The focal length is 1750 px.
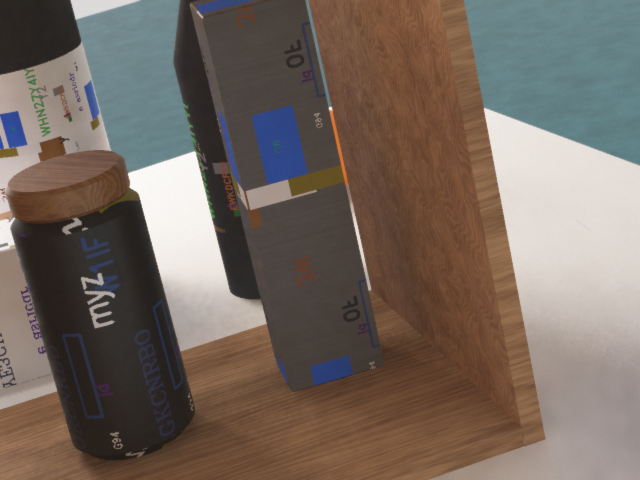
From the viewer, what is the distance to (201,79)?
945mm

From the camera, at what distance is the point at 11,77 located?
3.189 ft

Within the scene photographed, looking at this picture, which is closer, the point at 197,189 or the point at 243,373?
the point at 243,373

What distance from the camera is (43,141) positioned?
986 millimetres

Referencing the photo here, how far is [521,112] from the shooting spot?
11.741 feet

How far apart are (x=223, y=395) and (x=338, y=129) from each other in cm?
15.3

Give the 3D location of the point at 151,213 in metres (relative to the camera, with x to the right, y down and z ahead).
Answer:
(-0.113, -0.018, 1.174)

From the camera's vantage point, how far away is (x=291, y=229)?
814 mm

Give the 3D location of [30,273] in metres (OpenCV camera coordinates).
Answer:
(-0.129, 0.015, 0.783)

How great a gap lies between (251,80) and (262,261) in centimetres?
8.6

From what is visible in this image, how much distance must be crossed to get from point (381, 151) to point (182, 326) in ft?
0.64

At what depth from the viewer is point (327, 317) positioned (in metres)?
0.83

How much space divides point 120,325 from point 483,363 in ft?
0.54

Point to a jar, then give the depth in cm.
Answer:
(100, 304), 77.8 cm

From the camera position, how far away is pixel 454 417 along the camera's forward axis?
0.78 meters

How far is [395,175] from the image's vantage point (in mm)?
829

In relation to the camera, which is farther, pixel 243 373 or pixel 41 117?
pixel 41 117

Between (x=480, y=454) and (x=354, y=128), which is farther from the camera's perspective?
(x=354, y=128)
